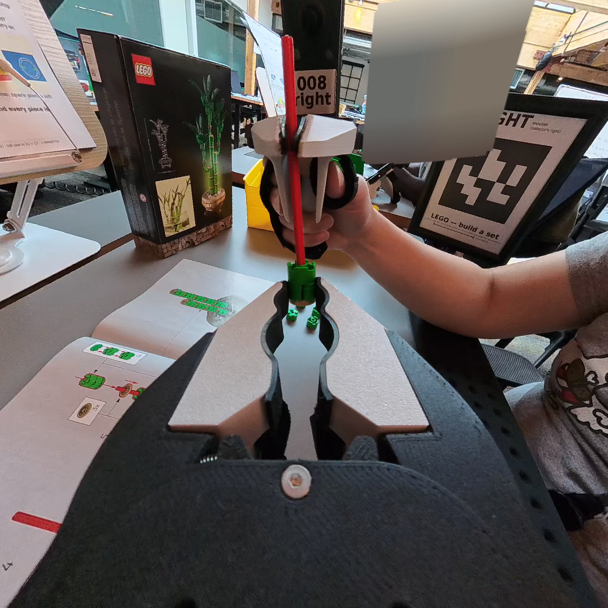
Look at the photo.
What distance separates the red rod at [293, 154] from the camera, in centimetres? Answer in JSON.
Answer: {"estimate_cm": 11.4}
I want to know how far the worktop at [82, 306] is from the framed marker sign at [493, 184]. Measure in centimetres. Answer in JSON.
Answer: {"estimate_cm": 77.4}
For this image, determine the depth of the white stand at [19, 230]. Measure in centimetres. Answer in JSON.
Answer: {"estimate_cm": 37.8}
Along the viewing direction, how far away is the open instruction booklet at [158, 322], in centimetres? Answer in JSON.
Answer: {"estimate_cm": 31.5}
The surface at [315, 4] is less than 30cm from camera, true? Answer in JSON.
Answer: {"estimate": true}
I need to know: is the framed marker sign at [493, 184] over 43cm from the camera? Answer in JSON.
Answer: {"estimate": true}
